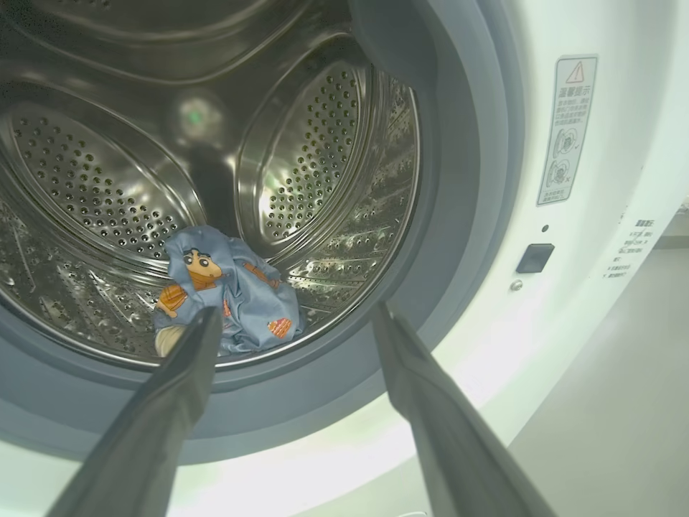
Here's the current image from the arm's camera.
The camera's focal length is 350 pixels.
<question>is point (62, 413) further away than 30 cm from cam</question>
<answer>No.</answer>
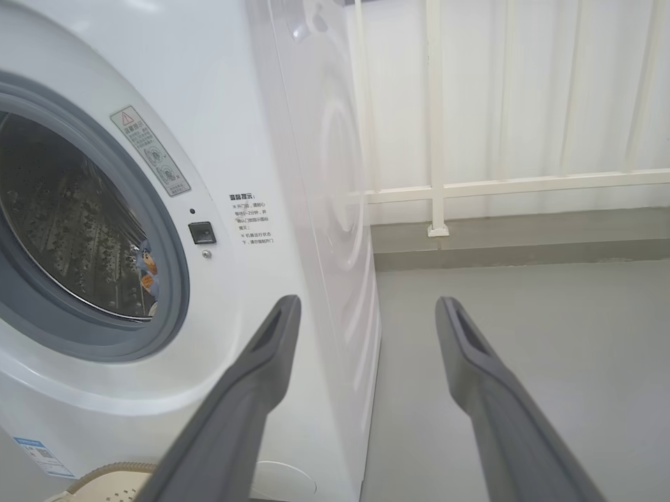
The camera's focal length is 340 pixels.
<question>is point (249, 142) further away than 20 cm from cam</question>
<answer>Yes.</answer>
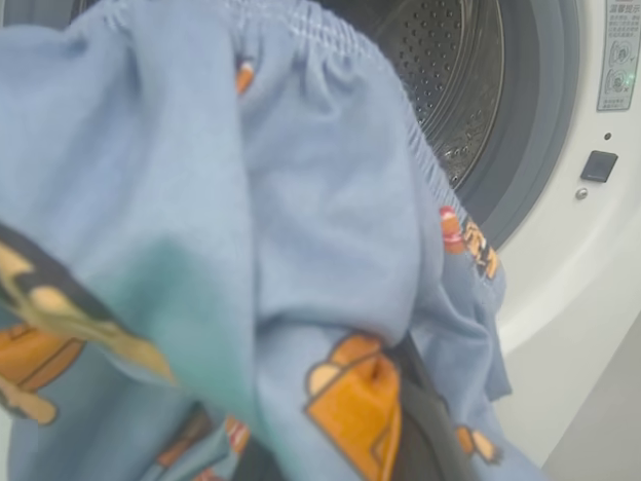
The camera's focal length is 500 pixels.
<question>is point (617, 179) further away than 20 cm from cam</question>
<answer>Yes.</answer>
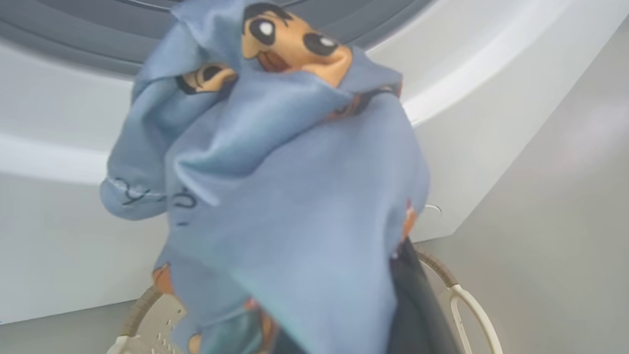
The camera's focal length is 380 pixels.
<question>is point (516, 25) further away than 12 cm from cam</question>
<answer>Yes.</answer>
